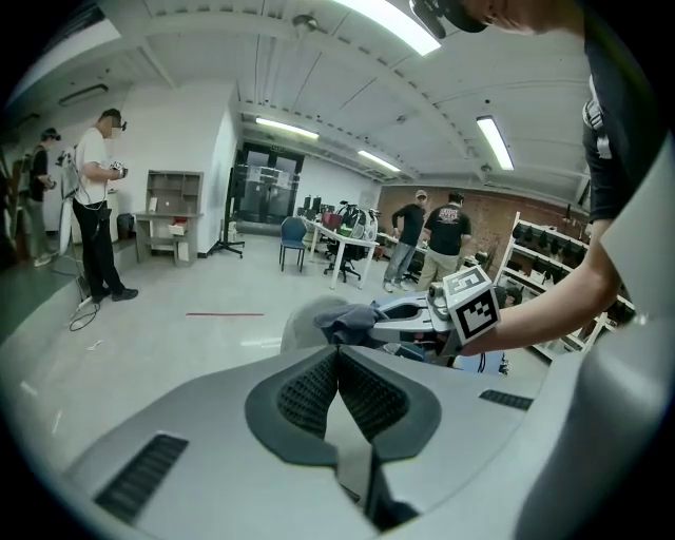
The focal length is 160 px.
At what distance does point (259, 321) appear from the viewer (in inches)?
52.77

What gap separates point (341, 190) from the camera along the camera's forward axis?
5.216m

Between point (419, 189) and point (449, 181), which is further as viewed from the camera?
point (419, 189)

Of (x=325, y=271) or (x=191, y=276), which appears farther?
(x=325, y=271)

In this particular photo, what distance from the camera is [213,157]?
5.738 ft

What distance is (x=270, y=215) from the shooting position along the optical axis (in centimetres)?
470.4

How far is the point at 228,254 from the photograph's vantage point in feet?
8.405

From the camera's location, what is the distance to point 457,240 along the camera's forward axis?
1642mm

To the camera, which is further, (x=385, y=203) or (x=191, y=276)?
(x=385, y=203)

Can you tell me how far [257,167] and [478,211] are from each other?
6009 millimetres

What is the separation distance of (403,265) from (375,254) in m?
2.368

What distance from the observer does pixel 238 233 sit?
411.4 cm

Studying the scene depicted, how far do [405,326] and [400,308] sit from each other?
0.185 feet

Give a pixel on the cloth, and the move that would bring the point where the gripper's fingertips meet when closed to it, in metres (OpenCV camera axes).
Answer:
(353, 320), offset (0.018, 0.026, 0.117)

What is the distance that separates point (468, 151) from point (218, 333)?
14.409ft

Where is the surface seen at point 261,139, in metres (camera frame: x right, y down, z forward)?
(-2.009, -3.388, 3.372)

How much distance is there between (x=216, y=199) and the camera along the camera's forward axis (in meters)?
2.419

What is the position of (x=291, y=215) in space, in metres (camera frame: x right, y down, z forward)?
(-1.452, -1.651, 4.959)
